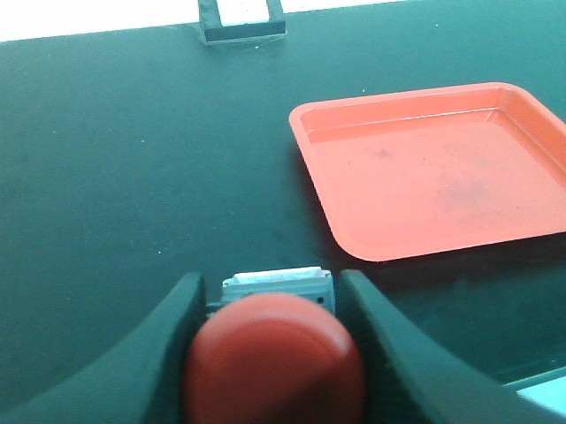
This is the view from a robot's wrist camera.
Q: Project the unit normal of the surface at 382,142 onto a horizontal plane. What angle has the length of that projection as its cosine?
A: 90°
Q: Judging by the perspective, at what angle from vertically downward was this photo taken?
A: 43°
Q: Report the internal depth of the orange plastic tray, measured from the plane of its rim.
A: 2.9 centimeters
